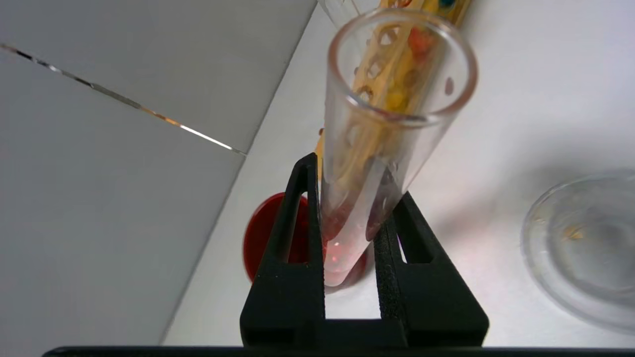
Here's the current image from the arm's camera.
From where this photo was taken, how far away is the spot at (615, 216)? Round it.
Answer:
Approx. 0.21 m.
Check whether the distance from the camera to the spot at (97, 292) is below 0.63 m. Answer yes or no.
Answer:
Yes.
Which is nearer in depth, the spot at (126, 218) or the spot at (304, 275)?
Answer:
The spot at (304, 275).
Is the distance from the camera to the spot at (630, 208) smaller than the distance from the camera to the spot at (52, 331)? Answer yes or no.
Answer:
Yes.
